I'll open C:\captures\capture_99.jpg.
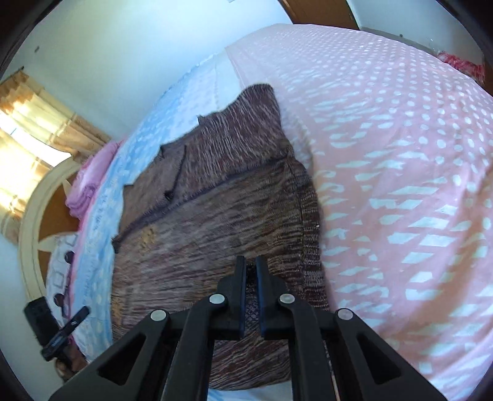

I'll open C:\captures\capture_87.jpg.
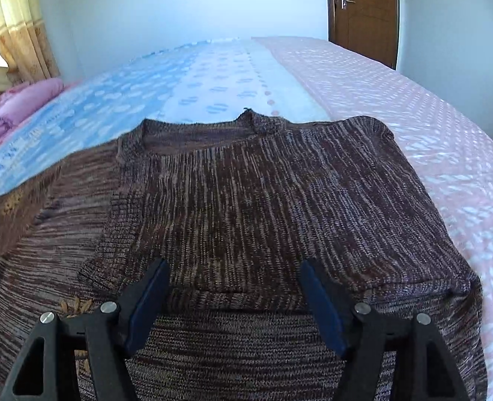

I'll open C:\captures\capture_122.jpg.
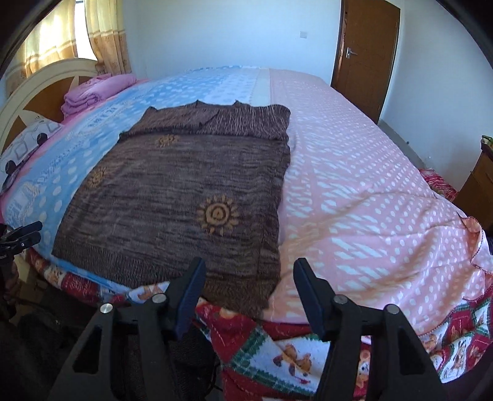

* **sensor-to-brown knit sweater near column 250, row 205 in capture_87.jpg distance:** 151 millimetres
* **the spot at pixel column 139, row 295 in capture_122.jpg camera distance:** 185 millimetres
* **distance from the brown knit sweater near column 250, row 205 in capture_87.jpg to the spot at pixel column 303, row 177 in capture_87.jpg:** 46 millimetres
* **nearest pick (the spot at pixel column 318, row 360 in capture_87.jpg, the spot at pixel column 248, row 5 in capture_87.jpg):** The spot at pixel column 318, row 360 in capture_87.jpg
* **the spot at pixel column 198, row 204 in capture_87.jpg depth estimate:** 157 millimetres
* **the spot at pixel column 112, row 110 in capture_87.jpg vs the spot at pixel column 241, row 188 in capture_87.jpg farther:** The spot at pixel column 112, row 110 in capture_87.jpg
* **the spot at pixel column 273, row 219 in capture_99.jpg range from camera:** 158 millimetres
